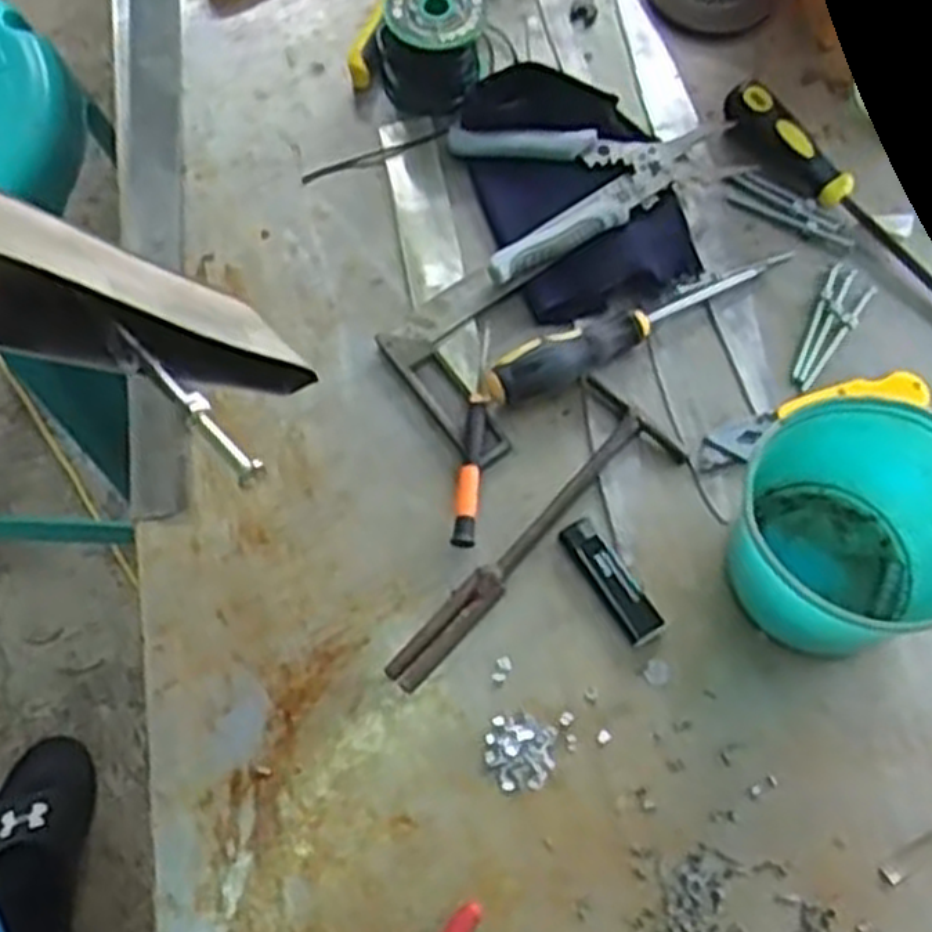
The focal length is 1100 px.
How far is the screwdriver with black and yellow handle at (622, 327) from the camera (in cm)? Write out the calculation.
Opposite edges: (490, 401), (789, 253)
Physical size ≈ 21.0 cm
Size in the image = √((789 - 490)² + (401 - 253)²) = 334 px
Distance = focal length · physical size / size in the image = 1100 · 21.0 / 334 = 69.2 cm
